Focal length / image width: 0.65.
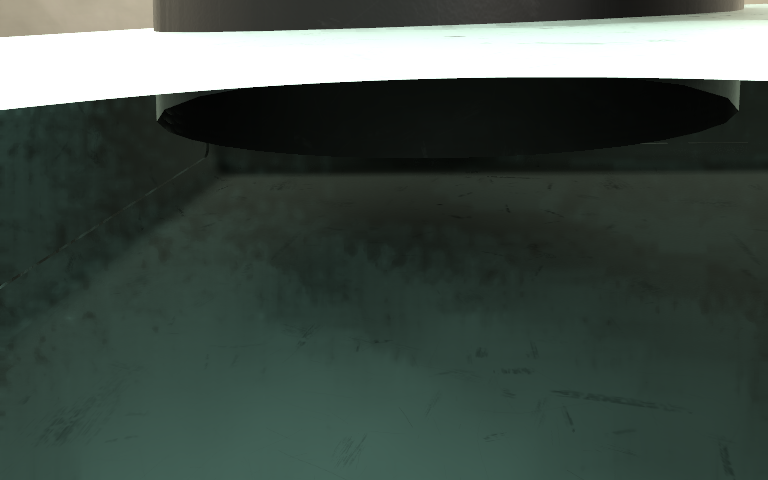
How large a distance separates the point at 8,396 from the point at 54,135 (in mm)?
87

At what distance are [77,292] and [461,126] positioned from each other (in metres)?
0.180

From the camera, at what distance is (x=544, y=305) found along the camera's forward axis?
0.502 ft

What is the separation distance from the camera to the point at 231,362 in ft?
0.436

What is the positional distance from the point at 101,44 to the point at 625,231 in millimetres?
191

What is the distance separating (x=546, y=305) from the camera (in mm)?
153

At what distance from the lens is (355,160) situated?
0.289 metres

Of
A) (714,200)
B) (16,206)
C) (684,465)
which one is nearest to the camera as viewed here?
(684,465)

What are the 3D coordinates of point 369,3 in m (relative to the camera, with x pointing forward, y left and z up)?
(0.088, 0.003, 0.041)

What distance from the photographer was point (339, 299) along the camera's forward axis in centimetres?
16.0

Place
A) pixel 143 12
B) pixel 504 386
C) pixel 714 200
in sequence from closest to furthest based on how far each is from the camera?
pixel 504 386
pixel 714 200
pixel 143 12

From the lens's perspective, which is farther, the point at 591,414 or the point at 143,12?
the point at 143,12

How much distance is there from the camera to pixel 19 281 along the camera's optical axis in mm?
154

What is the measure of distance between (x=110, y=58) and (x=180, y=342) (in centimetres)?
11.9

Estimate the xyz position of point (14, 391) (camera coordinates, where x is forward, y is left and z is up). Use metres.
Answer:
(0.125, 0.092, -0.038)

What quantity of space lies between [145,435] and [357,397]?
47 millimetres

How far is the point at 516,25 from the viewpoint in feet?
0.239

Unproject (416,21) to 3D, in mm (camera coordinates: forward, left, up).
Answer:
(87, -6, 38)

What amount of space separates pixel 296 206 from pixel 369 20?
0.159 m

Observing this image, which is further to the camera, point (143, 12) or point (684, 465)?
point (143, 12)

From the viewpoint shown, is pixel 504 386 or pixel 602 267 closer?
pixel 504 386

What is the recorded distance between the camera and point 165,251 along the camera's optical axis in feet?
0.652

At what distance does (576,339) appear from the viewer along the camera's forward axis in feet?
0.449
